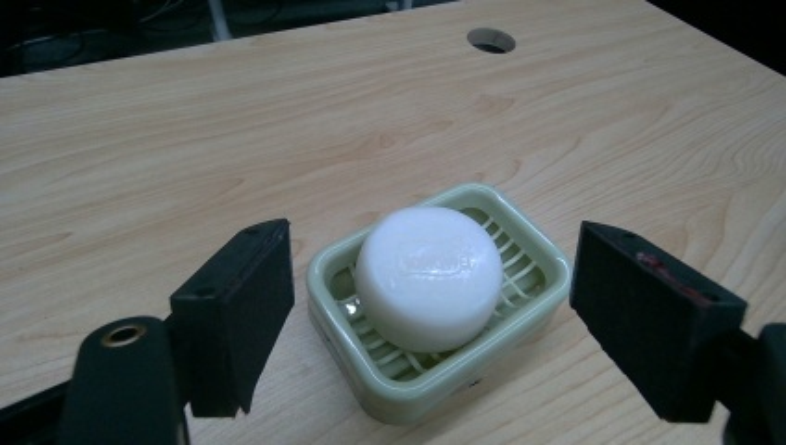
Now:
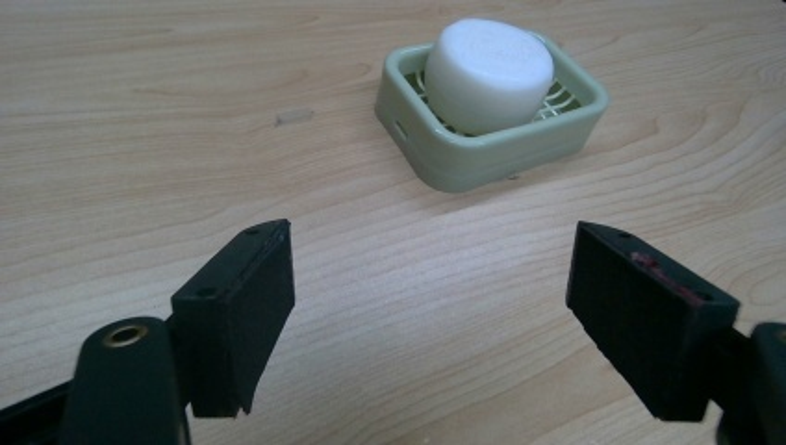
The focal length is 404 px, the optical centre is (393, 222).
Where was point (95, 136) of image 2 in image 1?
out of view
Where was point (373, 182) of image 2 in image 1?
[307, 428]
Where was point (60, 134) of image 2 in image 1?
out of view
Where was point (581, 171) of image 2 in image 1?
[554, 353]
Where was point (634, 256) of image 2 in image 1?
on the gripper
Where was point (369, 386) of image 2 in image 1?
out of view
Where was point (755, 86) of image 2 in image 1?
[734, 179]
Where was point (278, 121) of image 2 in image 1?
hidden
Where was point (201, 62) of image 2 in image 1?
[102, 277]
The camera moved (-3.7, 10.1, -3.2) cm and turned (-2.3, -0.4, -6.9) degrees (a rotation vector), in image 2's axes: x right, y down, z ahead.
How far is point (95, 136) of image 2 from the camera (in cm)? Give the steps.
Match in image 1: out of view, so can't triangulate
Depth ≈ 20.3 cm
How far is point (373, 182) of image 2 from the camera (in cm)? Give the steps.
Match in image 1: (307, 428)
Lens distortion: small
Corrected for the turn = (307, 428) rotated by (2.3, 0.4, 6.9) degrees = (289, 396)
Parallax in y = 396 - 182 = 214 px
Pixels from centre = 396 - 222 = 174 px
Depth = (focal length · move down - pixels from centre · move ahead) / parallax = (404 · 10.1 - 174 · (-3.2)) / 214 = (4080.4 - (-556.8)) / 214 = 4637.2 / 214 = 21.7 cm
